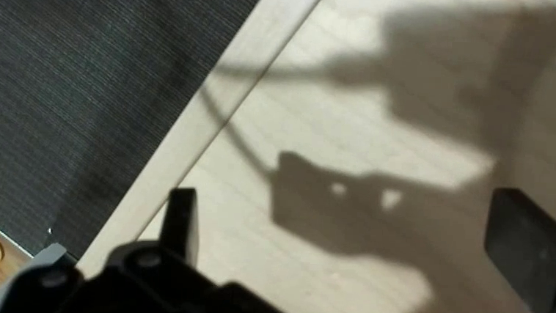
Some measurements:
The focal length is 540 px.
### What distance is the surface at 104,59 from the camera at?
113.4 centimeters.

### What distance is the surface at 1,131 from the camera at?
130.8 centimeters.

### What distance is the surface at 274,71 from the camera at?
23.0 centimeters.

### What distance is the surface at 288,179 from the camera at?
25.0 centimeters.

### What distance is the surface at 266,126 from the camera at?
24.1 centimeters.

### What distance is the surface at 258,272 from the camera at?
27.8 centimeters.

